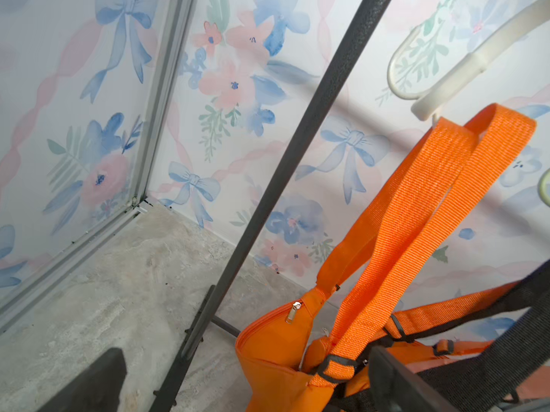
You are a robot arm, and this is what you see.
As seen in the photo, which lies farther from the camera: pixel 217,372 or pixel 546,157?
Pixel 546,157

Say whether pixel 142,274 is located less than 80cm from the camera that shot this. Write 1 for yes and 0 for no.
1

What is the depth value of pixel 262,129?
56.3cm

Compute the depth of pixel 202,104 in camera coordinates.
55.2cm

